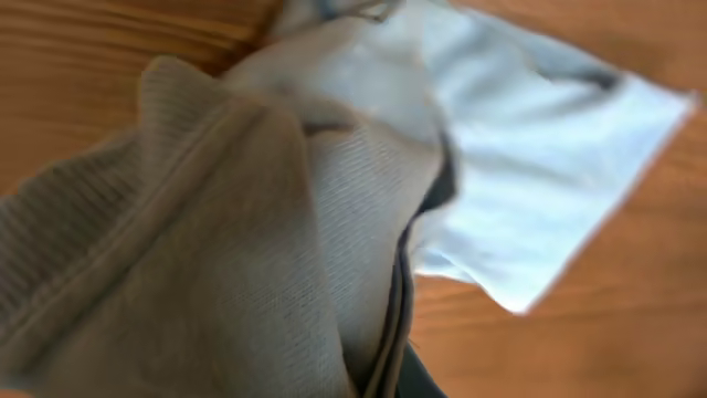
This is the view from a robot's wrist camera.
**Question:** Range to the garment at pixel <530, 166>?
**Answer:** approximately 231 millimetres

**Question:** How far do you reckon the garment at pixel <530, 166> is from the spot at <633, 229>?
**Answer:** approximately 141 millimetres

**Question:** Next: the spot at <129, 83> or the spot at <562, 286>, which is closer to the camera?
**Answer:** the spot at <129, 83>

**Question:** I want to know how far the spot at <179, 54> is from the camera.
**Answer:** approximately 187 millimetres

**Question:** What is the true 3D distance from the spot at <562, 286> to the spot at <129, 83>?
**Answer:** approximately 357 millimetres

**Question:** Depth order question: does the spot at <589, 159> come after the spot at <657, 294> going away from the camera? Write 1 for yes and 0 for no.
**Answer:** 0

